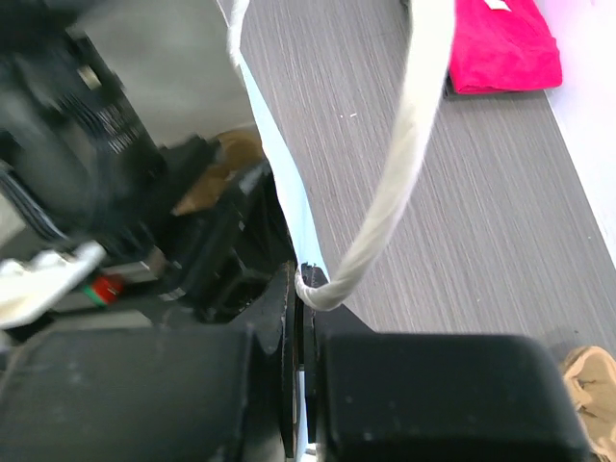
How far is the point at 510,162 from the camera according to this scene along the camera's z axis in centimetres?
56.6

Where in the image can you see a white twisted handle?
[409,144]

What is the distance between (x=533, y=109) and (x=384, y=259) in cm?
38.7

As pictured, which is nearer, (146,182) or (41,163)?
(41,163)

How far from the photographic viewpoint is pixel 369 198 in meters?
0.481

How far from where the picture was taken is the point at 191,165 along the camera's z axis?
0.531 ft

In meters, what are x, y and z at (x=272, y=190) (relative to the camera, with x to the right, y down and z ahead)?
(-0.019, -0.021, 0.197)

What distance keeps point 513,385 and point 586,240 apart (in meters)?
0.675

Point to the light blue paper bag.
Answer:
(287,192)

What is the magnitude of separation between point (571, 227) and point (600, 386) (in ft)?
2.144

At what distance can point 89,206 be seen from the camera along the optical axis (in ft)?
0.416

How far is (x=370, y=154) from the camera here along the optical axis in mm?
499

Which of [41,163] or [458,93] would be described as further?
[458,93]

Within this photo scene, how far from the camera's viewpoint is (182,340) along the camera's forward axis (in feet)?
0.121

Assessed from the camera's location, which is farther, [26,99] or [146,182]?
[146,182]

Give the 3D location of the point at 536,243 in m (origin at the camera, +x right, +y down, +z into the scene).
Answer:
(0.329, 0.019, 0.541)

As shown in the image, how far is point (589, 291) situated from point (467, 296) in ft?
0.705

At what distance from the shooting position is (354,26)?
1.795 feet

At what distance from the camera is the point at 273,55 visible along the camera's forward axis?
495 millimetres
